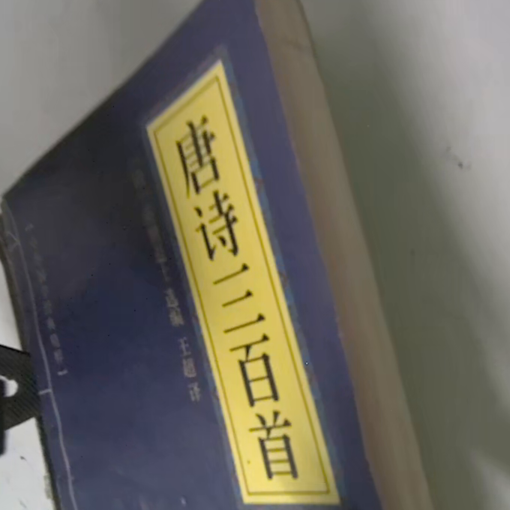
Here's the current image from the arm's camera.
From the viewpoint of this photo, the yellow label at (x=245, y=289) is 118 millimeters away.
